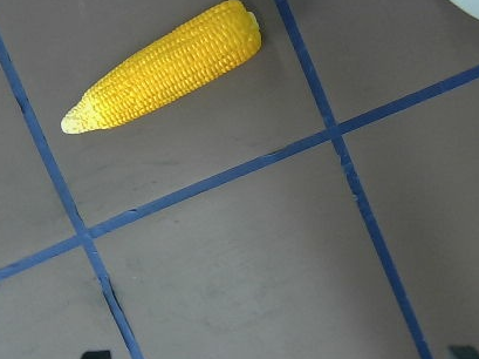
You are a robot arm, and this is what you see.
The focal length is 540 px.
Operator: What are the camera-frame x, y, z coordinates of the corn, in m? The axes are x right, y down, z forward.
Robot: (-0.011, -0.095, 0.421)
